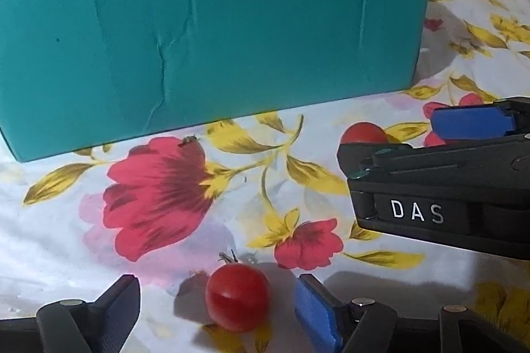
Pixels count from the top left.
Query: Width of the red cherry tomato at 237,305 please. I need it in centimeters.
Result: 2.6 cm
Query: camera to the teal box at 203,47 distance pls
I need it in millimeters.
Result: 221 mm
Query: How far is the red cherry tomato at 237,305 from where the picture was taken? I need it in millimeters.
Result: 158 mm
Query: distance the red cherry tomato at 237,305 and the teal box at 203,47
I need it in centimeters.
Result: 13.8 cm
